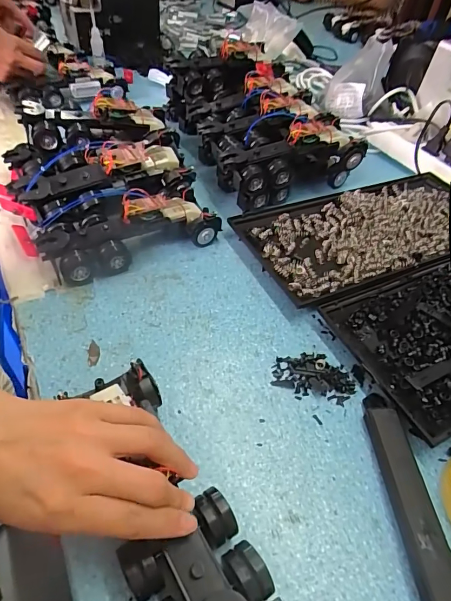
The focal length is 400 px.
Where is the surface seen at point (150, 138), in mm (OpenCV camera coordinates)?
(-90, -194, 475)

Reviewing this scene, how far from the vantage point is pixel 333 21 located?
1172 millimetres

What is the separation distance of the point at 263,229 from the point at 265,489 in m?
0.301

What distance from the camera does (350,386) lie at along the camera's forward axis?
0.360m

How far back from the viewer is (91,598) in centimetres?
24.0

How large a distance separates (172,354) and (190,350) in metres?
0.017

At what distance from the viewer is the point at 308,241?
489 mm

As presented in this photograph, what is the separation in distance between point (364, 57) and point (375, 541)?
2.471ft

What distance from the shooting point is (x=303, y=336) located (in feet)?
1.292

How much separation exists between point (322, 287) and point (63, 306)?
267 millimetres

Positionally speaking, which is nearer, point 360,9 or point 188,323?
point 188,323

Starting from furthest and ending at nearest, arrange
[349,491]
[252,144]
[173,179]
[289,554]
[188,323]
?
[252,144] > [173,179] > [188,323] > [349,491] > [289,554]

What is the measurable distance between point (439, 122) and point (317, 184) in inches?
8.73

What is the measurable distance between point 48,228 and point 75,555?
30.1 cm

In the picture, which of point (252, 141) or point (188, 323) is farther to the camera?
point (252, 141)

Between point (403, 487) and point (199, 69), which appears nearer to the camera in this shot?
point (403, 487)

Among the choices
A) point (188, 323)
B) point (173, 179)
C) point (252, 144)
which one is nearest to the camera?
point (188, 323)

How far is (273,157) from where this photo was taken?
50.0 cm

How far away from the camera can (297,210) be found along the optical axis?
52.2 cm

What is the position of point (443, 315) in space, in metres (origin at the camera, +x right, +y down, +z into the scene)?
(0.224, 0.016, 0.407)

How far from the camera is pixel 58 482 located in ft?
0.653

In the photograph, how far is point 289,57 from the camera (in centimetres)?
90.3

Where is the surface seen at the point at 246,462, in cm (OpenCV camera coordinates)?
(1.6, 12.5, 30.5)
